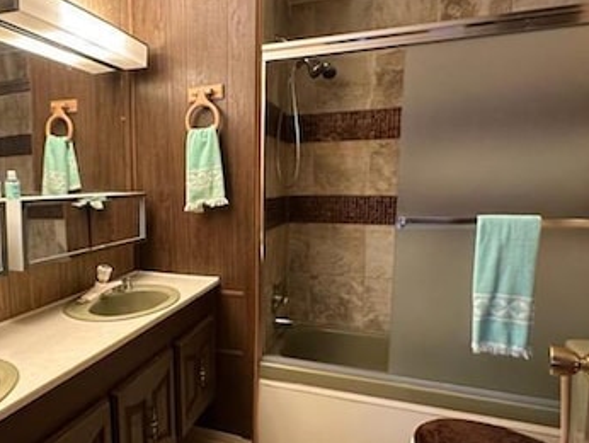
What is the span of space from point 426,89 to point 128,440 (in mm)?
1765

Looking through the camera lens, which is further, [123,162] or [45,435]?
[123,162]

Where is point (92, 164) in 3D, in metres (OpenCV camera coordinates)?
(-0.98, -0.27, 1.90)

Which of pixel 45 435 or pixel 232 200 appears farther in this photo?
pixel 232 200

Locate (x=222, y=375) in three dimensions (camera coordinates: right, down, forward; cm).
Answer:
(-40, 82, 217)

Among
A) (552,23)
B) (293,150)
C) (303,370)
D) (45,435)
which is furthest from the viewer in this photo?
(293,150)

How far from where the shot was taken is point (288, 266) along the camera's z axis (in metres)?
2.91

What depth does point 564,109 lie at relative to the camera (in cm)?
180

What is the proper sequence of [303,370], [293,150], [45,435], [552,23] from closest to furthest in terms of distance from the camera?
[45,435], [552,23], [303,370], [293,150]

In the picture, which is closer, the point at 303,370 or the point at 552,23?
the point at 552,23

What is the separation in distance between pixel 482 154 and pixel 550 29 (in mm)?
467

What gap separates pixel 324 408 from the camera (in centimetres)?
205

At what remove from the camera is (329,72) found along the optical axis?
2715 millimetres

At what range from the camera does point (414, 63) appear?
6.21ft

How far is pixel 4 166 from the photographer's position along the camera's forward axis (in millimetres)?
1402

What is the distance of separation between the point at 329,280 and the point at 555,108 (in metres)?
1.53

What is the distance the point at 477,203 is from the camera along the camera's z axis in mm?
1874

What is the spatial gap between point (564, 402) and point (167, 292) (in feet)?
4.99

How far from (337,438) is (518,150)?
145cm

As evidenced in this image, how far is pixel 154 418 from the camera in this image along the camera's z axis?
1.51m

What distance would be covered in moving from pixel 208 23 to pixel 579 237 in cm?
179

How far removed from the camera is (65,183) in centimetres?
170

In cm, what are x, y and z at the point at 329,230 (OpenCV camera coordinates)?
(18, 7, 289)
